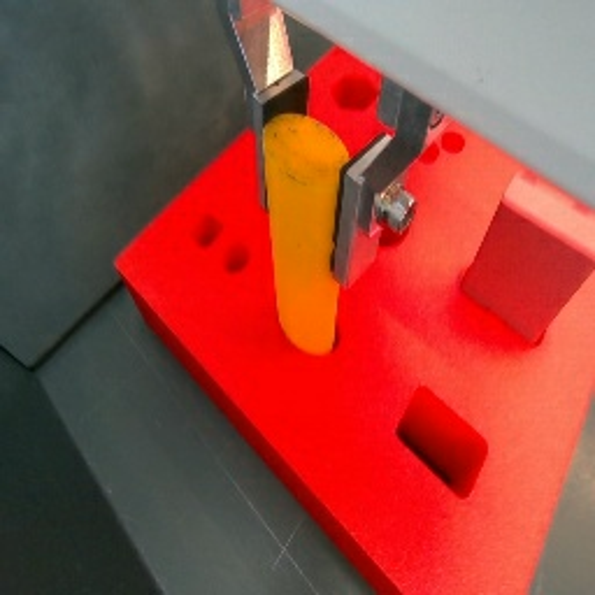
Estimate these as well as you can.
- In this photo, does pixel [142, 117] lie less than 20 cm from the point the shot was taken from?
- no
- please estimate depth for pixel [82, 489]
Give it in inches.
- The camera is 7.7 in from pixel [82, 489].
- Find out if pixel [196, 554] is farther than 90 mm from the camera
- yes
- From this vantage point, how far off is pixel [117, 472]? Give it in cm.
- Pixel [117, 472] sits about 21.1 cm away.
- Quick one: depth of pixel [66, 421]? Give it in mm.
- 225 mm, roughly.
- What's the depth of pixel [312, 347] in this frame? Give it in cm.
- Approximately 17.9 cm.
